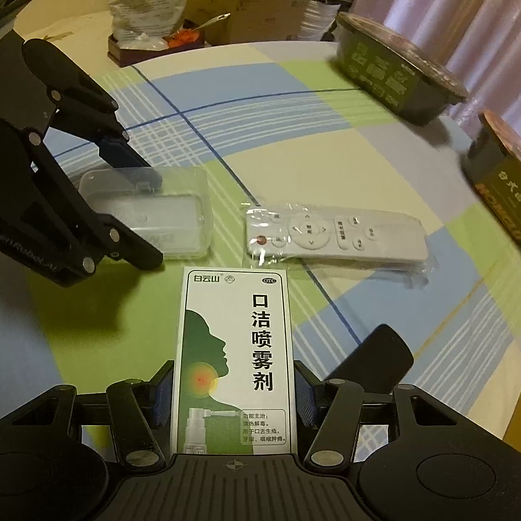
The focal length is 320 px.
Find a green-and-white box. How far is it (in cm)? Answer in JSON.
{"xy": [233, 404], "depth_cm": 10.4}
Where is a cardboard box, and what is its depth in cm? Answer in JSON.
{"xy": [261, 23], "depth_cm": 80.1}
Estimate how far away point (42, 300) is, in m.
0.157
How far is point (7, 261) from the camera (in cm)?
16.2
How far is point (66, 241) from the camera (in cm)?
11.1
